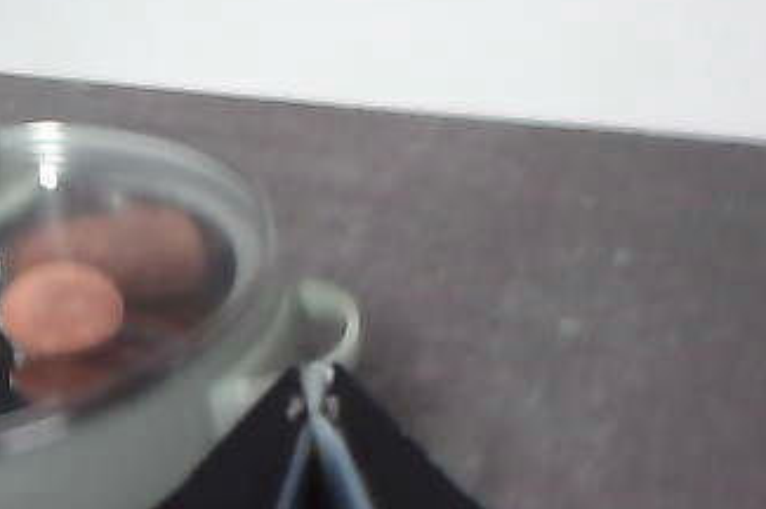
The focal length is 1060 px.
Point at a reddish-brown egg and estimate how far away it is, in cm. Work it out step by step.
Position in the image: (64, 305)
Opposite edges: (1, 325), (122, 293)
Span in pixels = sqrt((122 - 1)**2 + (325 - 293)**2) = 125 px
True span ~ 5.8 cm
Distance from the camera = focal length * true span / span in pixels = 1060 * 5.8 / 125 = 49.2 cm
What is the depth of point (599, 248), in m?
0.65
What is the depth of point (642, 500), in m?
0.46
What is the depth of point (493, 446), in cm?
49.5
